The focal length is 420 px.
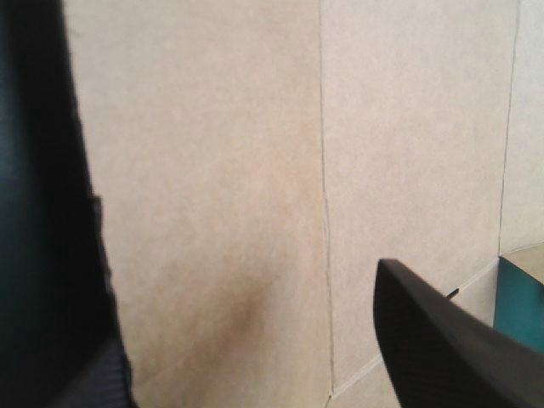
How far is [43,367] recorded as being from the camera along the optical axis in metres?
0.070

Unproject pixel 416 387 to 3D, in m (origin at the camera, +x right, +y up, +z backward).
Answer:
(0.032, -0.044, -0.091)

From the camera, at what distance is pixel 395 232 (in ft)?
0.699

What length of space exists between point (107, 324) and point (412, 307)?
0.210 ft

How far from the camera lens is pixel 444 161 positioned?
234mm

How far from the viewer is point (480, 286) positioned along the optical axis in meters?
0.298

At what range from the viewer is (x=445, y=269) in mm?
258

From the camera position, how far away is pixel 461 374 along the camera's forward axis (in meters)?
0.070

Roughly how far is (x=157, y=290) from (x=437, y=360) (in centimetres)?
6.5

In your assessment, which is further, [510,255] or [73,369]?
[510,255]

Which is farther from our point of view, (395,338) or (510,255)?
(510,255)

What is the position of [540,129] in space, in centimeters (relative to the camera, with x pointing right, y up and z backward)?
(20.3, 4.0, -31.8)

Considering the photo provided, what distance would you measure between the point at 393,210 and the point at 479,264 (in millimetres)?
123

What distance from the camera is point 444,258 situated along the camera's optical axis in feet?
0.832

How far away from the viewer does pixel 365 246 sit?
0.646 feet

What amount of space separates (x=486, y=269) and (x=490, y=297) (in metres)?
0.029
